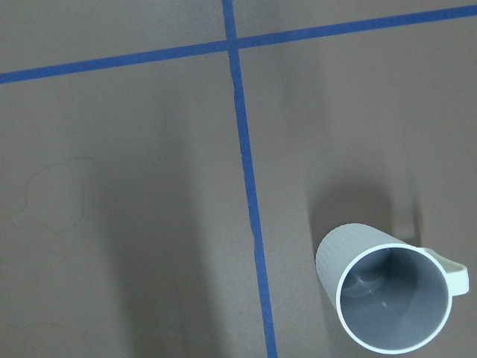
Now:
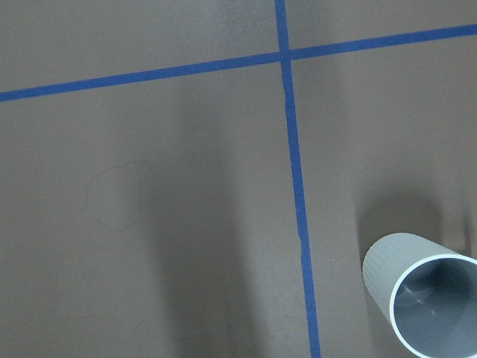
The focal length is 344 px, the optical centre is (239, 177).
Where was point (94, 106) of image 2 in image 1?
[30, 99]
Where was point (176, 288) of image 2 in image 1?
[125, 289]
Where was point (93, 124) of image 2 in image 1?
[29, 118]
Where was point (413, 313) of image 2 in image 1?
[362, 304]
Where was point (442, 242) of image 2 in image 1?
[390, 231]
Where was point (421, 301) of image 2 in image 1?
[372, 291]
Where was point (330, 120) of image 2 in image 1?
[280, 111]
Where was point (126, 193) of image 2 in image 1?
[68, 192]
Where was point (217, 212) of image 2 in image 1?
[166, 209]
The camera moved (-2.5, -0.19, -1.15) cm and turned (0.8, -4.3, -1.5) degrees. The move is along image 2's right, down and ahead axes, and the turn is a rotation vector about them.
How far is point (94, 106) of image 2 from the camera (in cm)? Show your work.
In image 1: (30, 99)
Lens distortion: small
Corrected for the turn = (30, 99) rotated by (-0.8, 4.3, 1.5) degrees = (66, 102)
Parallax in x = 66 - 94 = -28 px
Pixels from centre = 66 - 239 = -173 px
Depth = (focal length * move right - pixels from centre * move ahead) / parallax = (344 * (-2.5) - (-173) * (-1.15)) / (-28) = (-860 - 198.95) / (-28) = -1058.95 / (-28) = 37.8 cm
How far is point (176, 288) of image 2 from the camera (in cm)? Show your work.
In image 1: (125, 289)
Lens distortion: small
Corrected for the turn = (125, 289) rotated by (-0.8, 4.3, 1.5) degrees = (150, 289)
Parallax in x = 150 - 176 = -26 px
Pixels from centre = 150 - 239 = -89 px
Depth = (focal length * move right - pixels from centre * move ahead) / parallax = (344 * (-2.5) - (-89) * (-1.15)) / (-26) = (-860 - 102.35) / (-26) = -962.35 / (-26) = 37.0 cm
